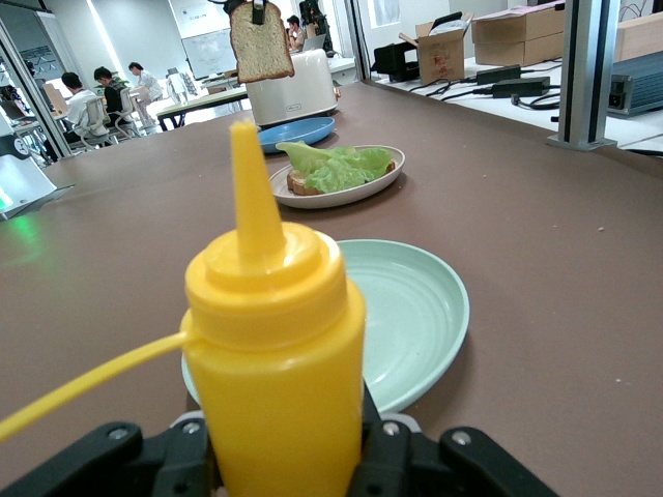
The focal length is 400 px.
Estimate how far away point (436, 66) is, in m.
1.26
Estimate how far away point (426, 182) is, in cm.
51.9
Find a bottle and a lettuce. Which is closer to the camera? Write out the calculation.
Bottle: at (272, 323), depth: about 7.8 cm
Lettuce: at (342, 168), depth: about 51.6 cm
Comparison: 7.8 < 51.6
Answer: bottle
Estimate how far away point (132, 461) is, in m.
0.10
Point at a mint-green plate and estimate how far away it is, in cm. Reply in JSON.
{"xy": [418, 302], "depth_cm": 29.5}
